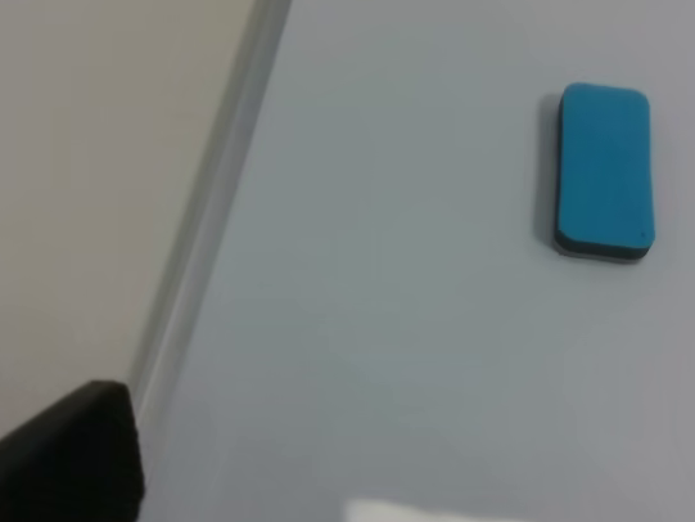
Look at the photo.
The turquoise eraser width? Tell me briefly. About 5.0 centimetres across.
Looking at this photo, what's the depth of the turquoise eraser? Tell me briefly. Roughly 40.4 centimetres from the viewpoint.
